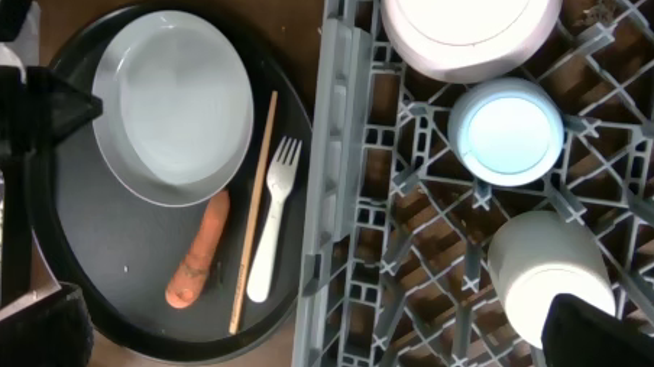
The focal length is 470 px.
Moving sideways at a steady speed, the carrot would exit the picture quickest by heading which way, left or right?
left
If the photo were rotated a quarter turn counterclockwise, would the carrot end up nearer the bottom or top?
bottom
